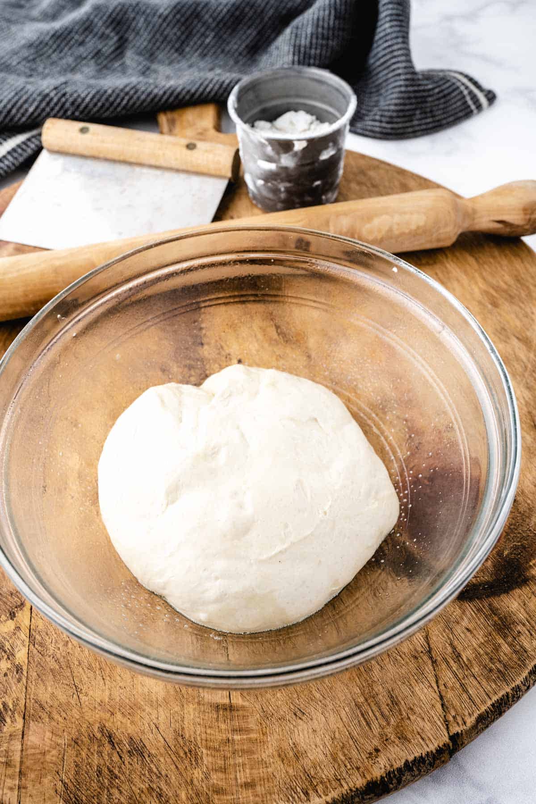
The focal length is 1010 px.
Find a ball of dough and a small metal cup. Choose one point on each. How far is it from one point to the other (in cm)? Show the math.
Ball of dough: pixel (244, 498), depth: about 54.4 cm
Small metal cup: pixel (285, 152), depth: about 65.7 cm
Offset in the image plane: about 21.7 cm
Depth offset = 65.7 - 54.4 = 11.3 cm
Total distance = sqrt(offset in the image plane^2 + depth offset^2) = sqrt(21.7^2 + 11.3^2) = 24.5 cm
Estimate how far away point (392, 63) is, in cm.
76.1
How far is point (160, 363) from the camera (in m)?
0.63
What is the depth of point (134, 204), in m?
0.70
